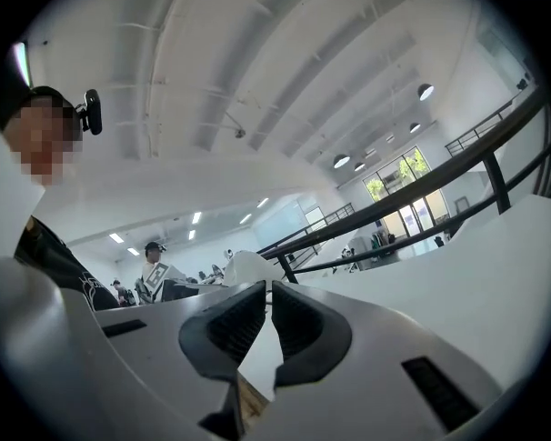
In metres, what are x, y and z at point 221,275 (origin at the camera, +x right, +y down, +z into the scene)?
(-2.289, 2.340, 5.398)

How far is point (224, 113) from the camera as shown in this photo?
2288mm

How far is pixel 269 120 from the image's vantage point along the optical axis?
3.401 metres

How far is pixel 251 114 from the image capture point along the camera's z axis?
2906mm

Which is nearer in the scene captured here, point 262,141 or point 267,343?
point 267,343

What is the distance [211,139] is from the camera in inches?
112.10

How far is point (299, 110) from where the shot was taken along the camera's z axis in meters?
3.379

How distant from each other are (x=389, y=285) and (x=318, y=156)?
675.9 cm

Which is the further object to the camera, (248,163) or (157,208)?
(248,163)

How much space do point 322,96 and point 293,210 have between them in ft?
16.370

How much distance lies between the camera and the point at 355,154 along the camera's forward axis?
6.123 meters

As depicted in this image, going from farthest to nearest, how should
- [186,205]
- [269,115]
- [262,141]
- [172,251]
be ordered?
[172,251] > [262,141] > [269,115] > [186,205]

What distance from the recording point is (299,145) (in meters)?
4.811

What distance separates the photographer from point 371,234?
706.7 centimetres

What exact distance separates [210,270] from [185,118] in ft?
21.427

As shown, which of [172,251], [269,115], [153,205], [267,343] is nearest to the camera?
[267,343]

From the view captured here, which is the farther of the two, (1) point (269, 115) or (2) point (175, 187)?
(1) point (269, 115)

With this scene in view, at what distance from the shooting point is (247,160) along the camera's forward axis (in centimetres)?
394.2

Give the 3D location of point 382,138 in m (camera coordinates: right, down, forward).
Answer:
(4.829, -3.632, 4.767)

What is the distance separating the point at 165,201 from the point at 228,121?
224.2 centimetres

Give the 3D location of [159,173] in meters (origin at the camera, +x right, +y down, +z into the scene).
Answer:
(-2.419, -0.991, 2.255)

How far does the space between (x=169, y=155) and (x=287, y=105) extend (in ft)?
10.398

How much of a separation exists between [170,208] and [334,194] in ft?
24.020
